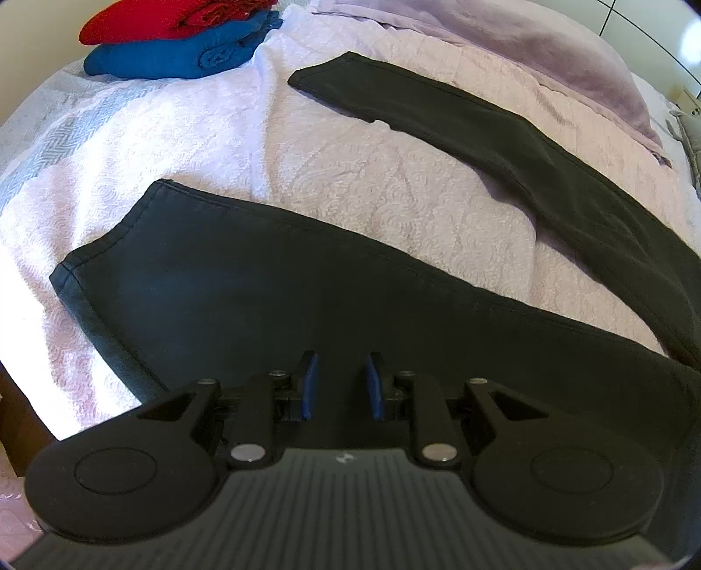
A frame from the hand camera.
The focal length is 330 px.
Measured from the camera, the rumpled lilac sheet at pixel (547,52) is 0.39 meters away.
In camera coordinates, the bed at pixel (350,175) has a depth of 0.25 meters.
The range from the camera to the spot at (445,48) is 0.40 meters.
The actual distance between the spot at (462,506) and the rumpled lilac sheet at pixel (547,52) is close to 0.66 meters.
